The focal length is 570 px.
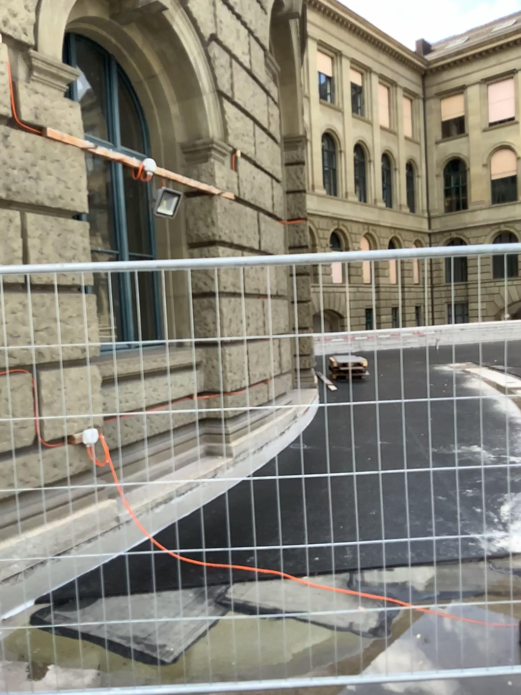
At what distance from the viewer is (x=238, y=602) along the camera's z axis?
11.1ft

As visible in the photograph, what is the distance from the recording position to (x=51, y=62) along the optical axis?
3793 millimetres

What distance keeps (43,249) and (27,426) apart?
1143 mm

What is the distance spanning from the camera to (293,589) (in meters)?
3.50

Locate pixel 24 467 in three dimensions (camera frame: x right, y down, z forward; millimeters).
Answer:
(-1467, 751, 3537)

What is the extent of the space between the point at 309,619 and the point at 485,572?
3.78 feet

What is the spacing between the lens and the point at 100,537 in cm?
393

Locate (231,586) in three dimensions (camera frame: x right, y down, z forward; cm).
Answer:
(-20, 152, 361)

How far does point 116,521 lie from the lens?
159 inches

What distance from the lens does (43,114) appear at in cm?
373

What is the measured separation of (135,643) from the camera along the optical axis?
9.88 ft

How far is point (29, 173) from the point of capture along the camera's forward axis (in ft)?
11.9

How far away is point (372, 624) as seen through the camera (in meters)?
3.09

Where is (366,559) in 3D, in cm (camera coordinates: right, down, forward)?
(69, 141, 378)

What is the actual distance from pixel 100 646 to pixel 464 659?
1.86 metres
